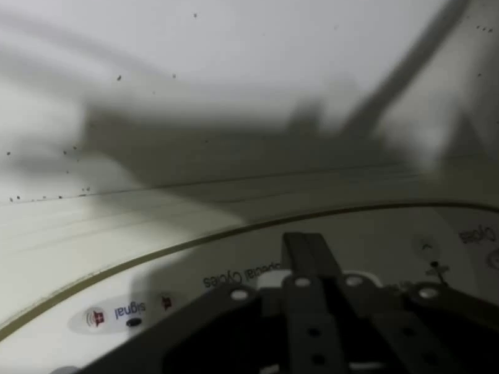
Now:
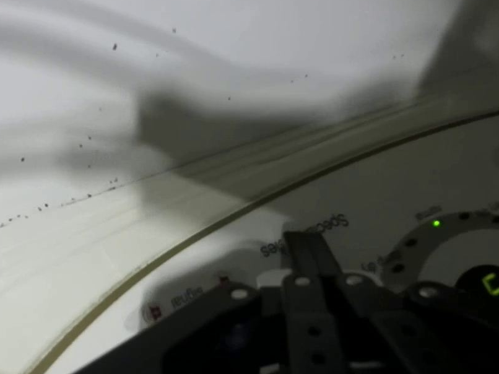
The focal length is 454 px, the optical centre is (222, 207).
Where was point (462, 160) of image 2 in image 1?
[387, 238]
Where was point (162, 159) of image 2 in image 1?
[129, 175]
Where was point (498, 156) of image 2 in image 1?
[416, 242]
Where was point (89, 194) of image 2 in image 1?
[60, 196]
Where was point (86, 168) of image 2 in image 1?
[63, 173]
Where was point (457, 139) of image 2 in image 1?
[387, 220]
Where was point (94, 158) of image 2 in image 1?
[73, 166]
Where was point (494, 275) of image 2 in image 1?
hidden
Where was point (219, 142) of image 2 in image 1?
[187, 176]
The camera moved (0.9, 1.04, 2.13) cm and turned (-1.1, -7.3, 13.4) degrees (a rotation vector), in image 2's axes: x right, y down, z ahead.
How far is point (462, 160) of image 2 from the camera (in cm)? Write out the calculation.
Same point in image 1: (387, 238)
Lens distortion: small
Without the rotation = (387, 238) rotated by (1.1, 7.3, -13.4) degrees = (457, 183)
Shift in y = 183 − 160 = 23 px
Pixels from centre = 183 − 207 = -24 px
Depth = (focal length × move down − pixels from centre × move ahead) / shift = (454 × 1.04 − (-24) × 2.13) / 23 = (472.16 − (-51.12)) / 23 = 523.28 / 23 = 22.8 cm
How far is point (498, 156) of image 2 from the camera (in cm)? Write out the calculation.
Same point in image 1: (416, 242)
Lens distortion: small
Without the rotation = (416, 242) rotated by (1.1, 7.3, -13.4) degrees = (490, 179)
Shift in y = 179 − 156 = 23 px
Pixels from centre = 179 − 207 = -28 px
Depth = (focal length × move down − pixels from centre × move ahead) / shift = (454 × 1.04 − (-28) × 2.13) / 23 = (472.16 − (-59.64)) / 23 = 531.8 / 23 = 23.1 cm
